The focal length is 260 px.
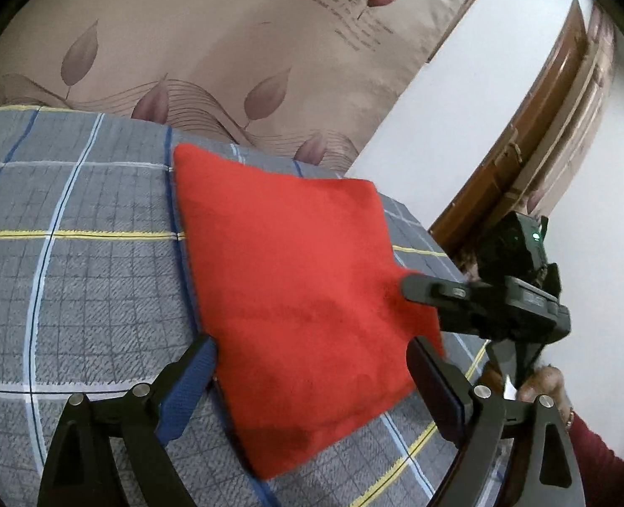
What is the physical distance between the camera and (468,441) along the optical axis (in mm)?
45

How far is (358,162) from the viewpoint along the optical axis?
0.507 metres

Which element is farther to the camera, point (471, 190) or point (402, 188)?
point (471, 190)

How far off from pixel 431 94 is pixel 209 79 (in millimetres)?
444

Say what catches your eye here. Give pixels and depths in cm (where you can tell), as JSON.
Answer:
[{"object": "grey checked bed cover", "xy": [79, 274]}, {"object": "red fleece cloth", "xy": [292, 274], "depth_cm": 17.6}, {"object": "dark red sleeve", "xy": [603, 461]}]

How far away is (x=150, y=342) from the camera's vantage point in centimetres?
11.3

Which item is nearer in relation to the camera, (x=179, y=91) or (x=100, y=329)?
(x=100, y=329)

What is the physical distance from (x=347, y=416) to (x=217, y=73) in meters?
0.391

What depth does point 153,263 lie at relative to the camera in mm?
149

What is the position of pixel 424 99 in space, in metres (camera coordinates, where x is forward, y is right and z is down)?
(0.440, 0.239, -0.331)

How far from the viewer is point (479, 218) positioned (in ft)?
3.371

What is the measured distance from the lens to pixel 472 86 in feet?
1.485

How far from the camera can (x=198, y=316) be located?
0.142 m

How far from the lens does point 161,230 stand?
17.3 cm

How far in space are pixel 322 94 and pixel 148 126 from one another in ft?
0.857

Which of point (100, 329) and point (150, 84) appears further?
point (150, 84)

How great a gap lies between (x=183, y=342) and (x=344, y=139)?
43.8 cm

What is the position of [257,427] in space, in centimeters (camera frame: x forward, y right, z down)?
(10.6, -2.7, 8.7)
